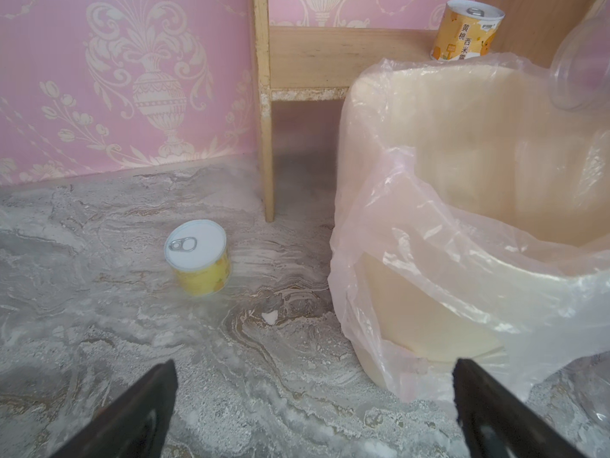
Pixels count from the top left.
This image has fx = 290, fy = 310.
Can you estimate how wide the lid at (196, 241) actually is? Give it in centimetres. Digits only. Answer: 7.4
distance camera the lid at (196, 241)
Give it in centimetres. Digits only. Answer: 36.9
